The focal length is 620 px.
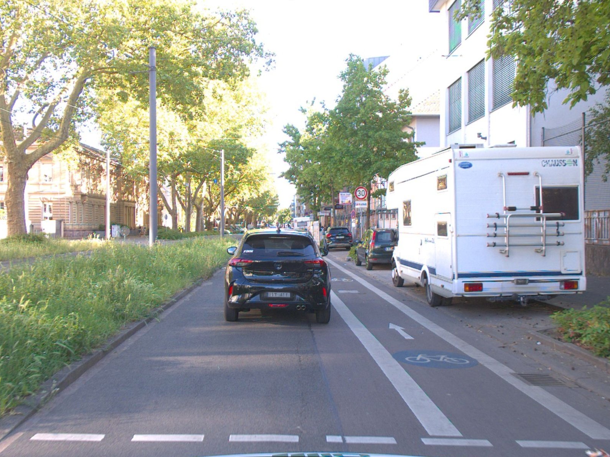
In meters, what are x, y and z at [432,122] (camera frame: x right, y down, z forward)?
(7.79, -6.22, 37.94)

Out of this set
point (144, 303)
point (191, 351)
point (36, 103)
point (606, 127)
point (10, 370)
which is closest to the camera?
point (10, 370)

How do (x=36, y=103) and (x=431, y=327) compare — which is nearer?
(x=431, y=327)

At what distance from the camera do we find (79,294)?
8907 mm

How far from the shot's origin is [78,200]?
72.2m

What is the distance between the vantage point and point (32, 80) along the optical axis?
32.0 metres

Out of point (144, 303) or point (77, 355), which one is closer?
point (77, 355)

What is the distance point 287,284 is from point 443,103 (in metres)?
24.8

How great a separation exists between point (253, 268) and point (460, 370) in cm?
333

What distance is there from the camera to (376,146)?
2762 cm

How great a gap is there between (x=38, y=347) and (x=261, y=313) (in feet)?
11.6

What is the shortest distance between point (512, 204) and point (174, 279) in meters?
7.67

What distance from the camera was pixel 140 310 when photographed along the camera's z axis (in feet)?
31.8

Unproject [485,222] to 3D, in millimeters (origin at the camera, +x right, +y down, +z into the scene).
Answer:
(3004, -99, 10364)

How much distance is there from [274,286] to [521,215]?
4.41 meters

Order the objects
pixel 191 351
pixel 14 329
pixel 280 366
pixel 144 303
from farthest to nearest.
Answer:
pixel 144 303
pixel 191 351
pixel 280 366
pixel 14 329

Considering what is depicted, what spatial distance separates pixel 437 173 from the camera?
11482 mm

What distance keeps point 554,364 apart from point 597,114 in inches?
575

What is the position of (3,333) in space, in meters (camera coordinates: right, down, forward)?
(-2.80, 0.93, 5.64)

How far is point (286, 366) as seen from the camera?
28.6 ft

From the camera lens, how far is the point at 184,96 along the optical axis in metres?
30.4

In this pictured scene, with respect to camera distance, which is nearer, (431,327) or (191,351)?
(191,351)

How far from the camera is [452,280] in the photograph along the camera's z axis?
10.6 m
